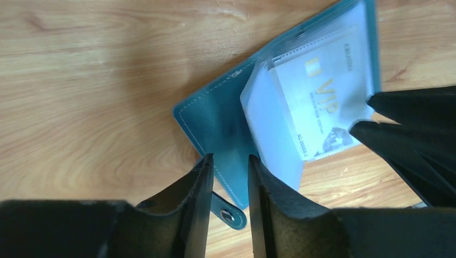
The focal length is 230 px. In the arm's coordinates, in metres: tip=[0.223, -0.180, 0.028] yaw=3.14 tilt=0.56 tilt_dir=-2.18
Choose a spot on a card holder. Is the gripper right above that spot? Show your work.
Card holder: pixel (208, 113)
Going straight down, the gripper lands at: (230, 158)
Gap right in the image: about -0.013 m
Gap up in the image: about 0.032 m
Image right, in the arm's axes = (cos(yaw), sin(yaw)) = (cos(3.14), sin(3.14)) = (-1.000, 0.002)
Image up, in the arm's axes = (-sin(yaw), cos(yaw)) = (-0.002, -1.000)
Move = gap right * image right + gap up * image up = -0.013 * (-1.000, 0.002) + 0.032 * (-0.002, -1.000) = (0.013, -0.032) m
New position = tip + move = (0.223, -0.180) + (0.013, -0.032) = (0.236, -0.212) m
Length of the move = sqrt(0.013^2 + (-0.032)^2) = 0.035 m
Lined up (within 0.02 m)? 0.035 >= 0.02, so no
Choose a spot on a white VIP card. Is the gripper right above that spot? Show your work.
White VIP card: pixel (320, 78)
Going straight down, the gripper lands at: (230, 158)
Gap right in the image: about 0.051 m
Gap up in the image: about 0.050 m
Image right, in the arm's axes = (cos(yaw), sin(yaw)) = (cos(3.14), sin(3.14)) = (-1.000, 0.002)
Image up, in the arm's axes = (-sin(yaw), cos(yaw)) = (-0.002, -1.000)
Move = gap right * image right + gap up * image up = 0.051 * (-1.000, 0.002) + 0.050 * (-0.002, -1.000) = (-0.051, -0.050) m
New position = tip + move = (0.223, -0.180) + (-0.051, -0.050) = (0.172, -0.230) m
Length of the move = sqrt((-0.051)^2 + (-0.050)^2) = 0.071 m
Lined up (within 0.02 m)? 0.071 >= 0.02, so no
